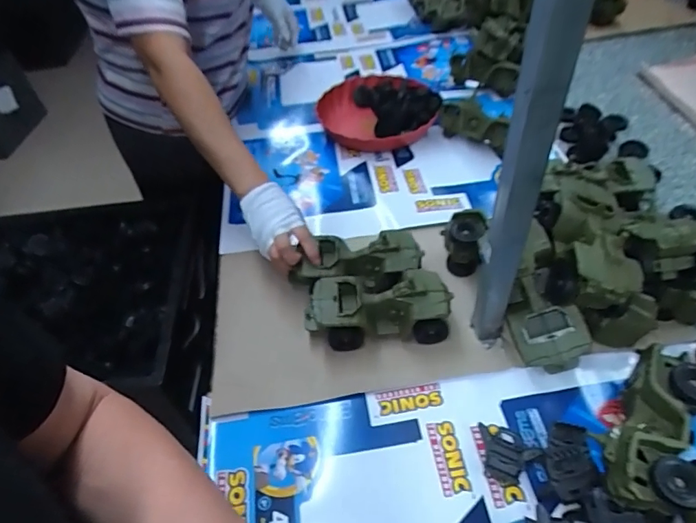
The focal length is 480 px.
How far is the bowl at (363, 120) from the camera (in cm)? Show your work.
Edge pixels: (316, 111), (437, 111)
Physical size ≈ 24.9 cm
Size in pixels = 437 - 316 = 121 px
Depth = focal length · physical size / size in pixels = 480 · 24.9 / 121 = 98.8 cm
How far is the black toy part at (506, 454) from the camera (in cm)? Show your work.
Edge pixels: (478, 423), (535, 459)
Physical size ≈ 7.4 cm
Size in pixels = √((535 - 478)² + (459 - 423)²) = 67 px
Depth = focal length · physical size / size in pixels = 480 · 7.4 / 67 = 53.0 cm
